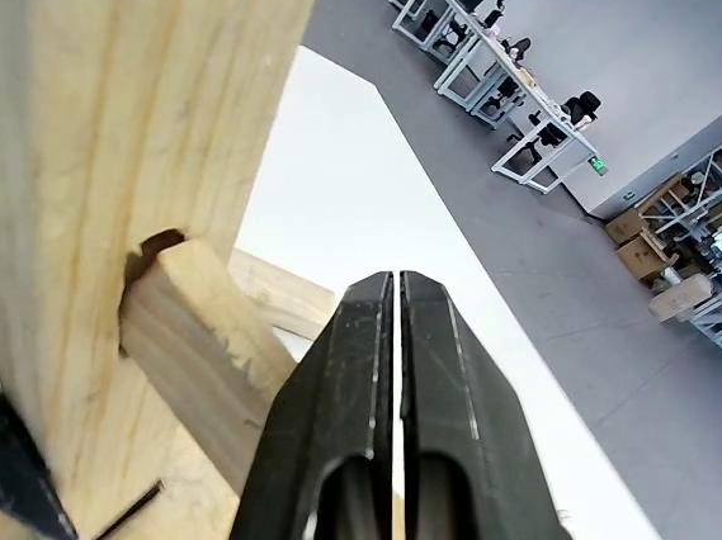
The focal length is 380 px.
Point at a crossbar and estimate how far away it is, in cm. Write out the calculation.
Pixel: (203, 351)
Endpoints: (162, 397), (265, 318)
Span in the image = √((265 - 162)² + (397 - 318)²) = 130 px
True span ≈ 2.8 cm
Depth = focal length × true span / span in the image = 380 × 2.8 / 130 = 8.2 cm
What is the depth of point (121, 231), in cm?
7.4
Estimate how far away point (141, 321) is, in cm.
7.9
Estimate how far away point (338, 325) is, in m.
0.08
